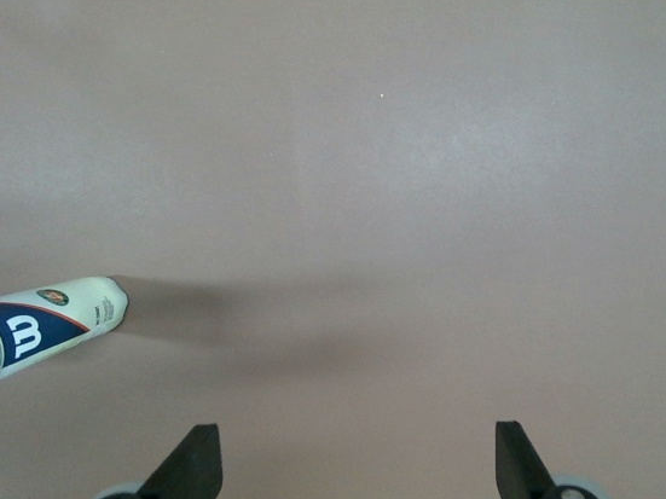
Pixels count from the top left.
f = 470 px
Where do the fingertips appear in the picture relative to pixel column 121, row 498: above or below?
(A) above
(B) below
(A)
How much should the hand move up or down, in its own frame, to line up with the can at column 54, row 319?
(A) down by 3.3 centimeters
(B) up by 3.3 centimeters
(A)
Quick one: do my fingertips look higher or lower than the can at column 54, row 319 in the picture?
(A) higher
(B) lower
(B)
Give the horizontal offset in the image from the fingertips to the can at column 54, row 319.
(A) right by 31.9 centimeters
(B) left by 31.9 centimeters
(B)
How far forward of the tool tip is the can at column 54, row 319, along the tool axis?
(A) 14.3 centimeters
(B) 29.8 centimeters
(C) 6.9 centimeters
(B)
